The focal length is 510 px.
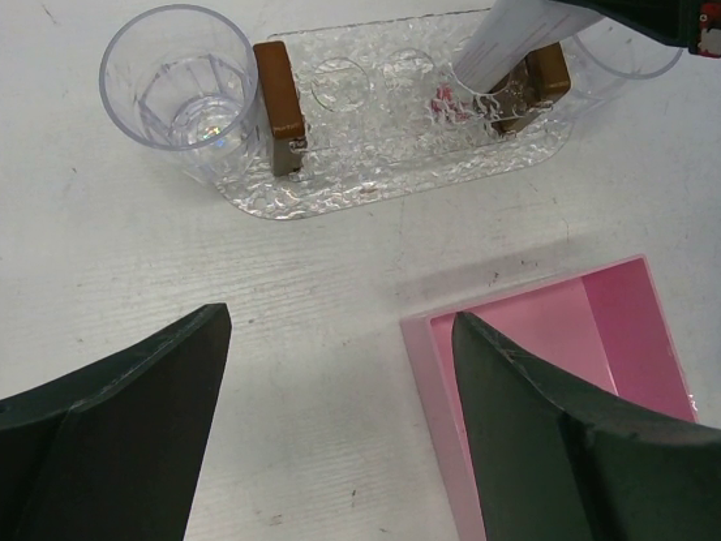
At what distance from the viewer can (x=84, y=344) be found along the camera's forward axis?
331 millimetres

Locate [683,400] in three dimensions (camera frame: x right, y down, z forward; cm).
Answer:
(19.9, 8.0, 31.6)

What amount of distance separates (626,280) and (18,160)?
41.3 centimetres

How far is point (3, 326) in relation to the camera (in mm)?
325

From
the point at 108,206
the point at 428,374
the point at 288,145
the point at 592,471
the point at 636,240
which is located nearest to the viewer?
the point at 592,471

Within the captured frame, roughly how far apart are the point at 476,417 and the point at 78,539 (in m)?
0.081

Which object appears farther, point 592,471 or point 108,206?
point 108,206

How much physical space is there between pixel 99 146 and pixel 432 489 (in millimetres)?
329

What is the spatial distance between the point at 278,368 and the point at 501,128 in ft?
0.782

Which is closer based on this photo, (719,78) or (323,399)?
(323,399)

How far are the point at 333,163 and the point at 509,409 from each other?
0.297 metres

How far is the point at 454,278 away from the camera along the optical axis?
375 millimetres

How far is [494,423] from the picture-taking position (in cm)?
10.4

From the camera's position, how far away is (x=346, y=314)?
36.0cm

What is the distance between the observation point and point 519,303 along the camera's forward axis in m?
0.376

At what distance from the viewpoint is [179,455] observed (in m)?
0.112

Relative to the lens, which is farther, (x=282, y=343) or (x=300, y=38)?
(x=300, y=38)

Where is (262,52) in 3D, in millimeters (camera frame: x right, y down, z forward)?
(-56, -124, 289)

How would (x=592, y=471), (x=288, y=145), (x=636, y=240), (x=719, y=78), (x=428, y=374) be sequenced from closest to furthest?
(x=592, y=471)
(x=288, y=145)
(x=428, y=374)
(x=636, y=240)
(x=719, y=78)

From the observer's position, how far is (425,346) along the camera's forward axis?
31.0 centimetres

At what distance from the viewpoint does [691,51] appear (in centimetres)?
17.2

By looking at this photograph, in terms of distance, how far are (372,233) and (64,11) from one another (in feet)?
0.888

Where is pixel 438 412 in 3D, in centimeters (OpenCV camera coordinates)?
(4.9, 8.8, 32.0)
